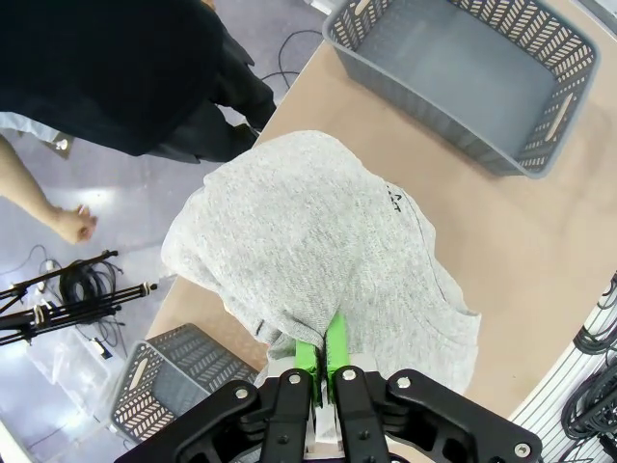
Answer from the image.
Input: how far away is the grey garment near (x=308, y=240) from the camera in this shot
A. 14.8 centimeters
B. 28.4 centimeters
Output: A
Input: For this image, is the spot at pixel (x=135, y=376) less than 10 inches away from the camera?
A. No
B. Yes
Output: A
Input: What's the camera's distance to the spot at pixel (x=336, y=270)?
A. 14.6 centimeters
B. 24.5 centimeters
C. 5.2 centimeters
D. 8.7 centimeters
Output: A
